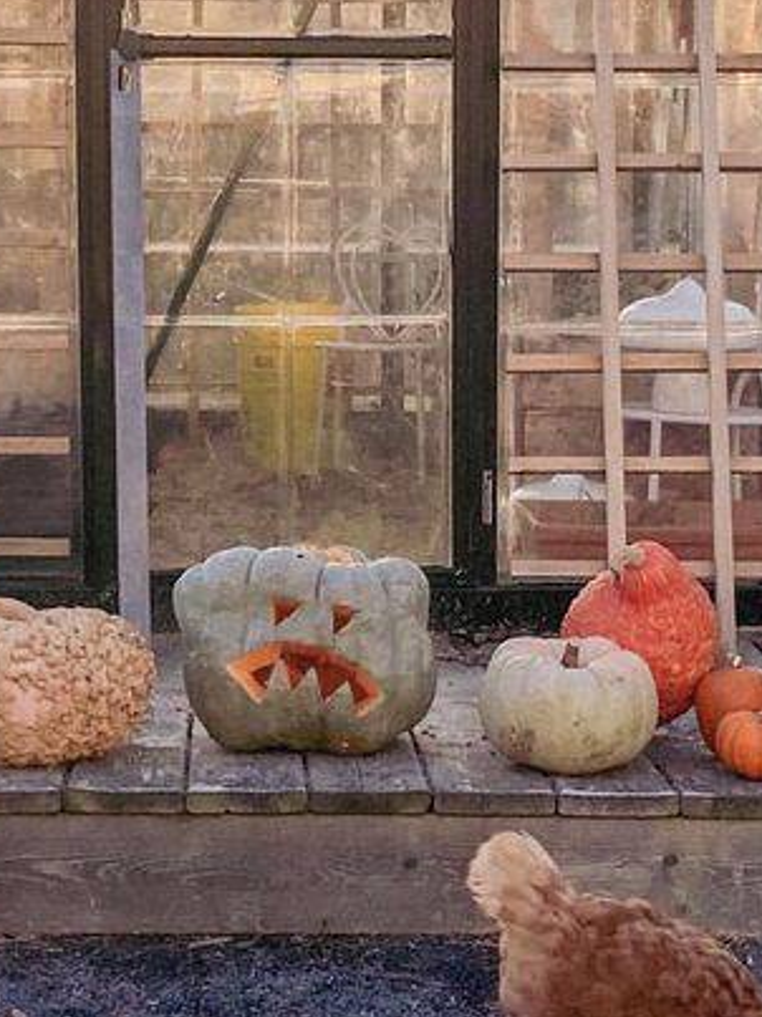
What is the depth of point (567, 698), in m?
3.87
